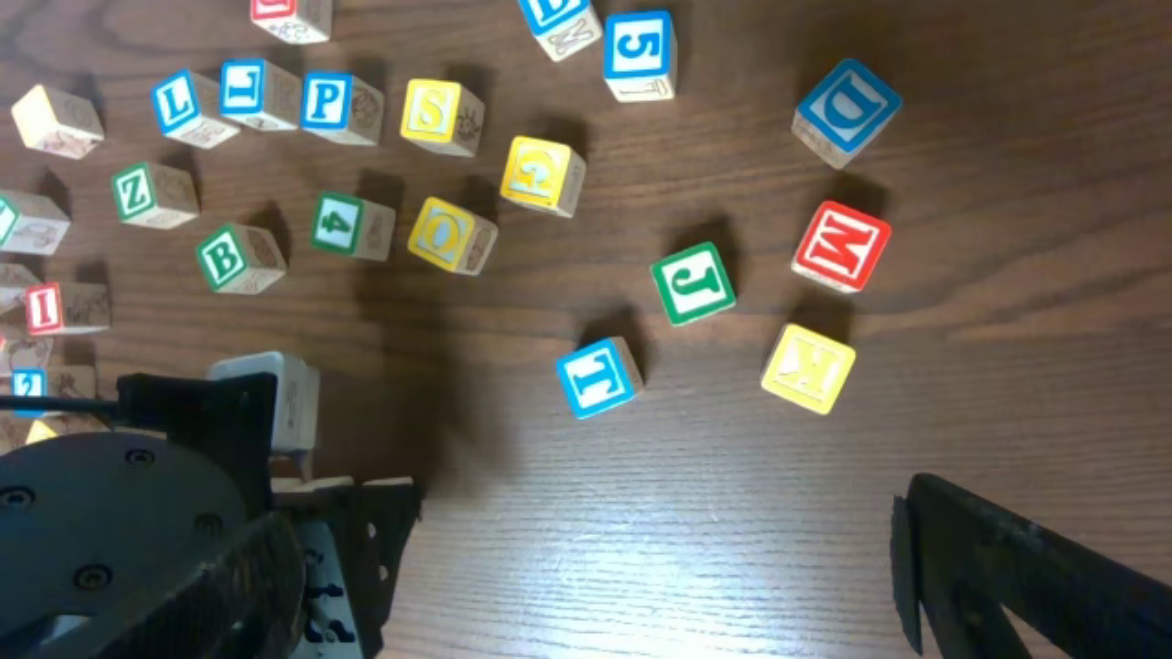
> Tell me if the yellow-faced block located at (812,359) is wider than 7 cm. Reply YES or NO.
NO
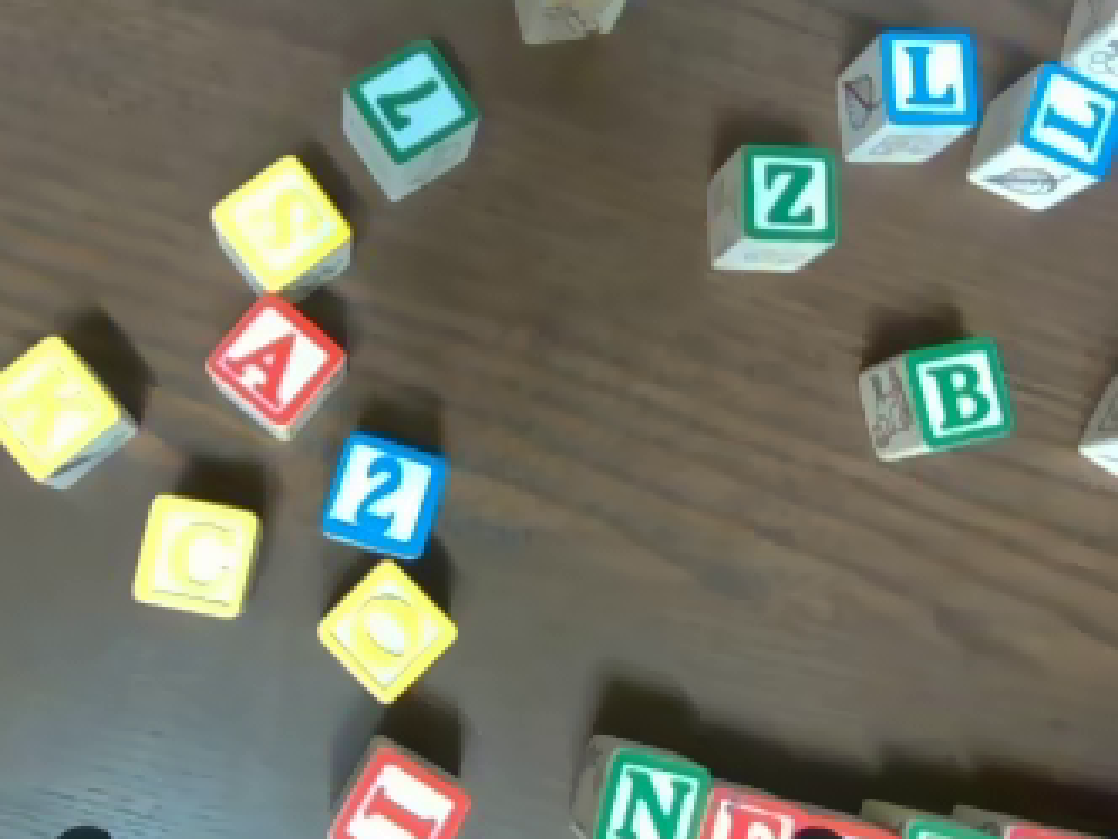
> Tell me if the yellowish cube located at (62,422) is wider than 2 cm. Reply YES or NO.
YES
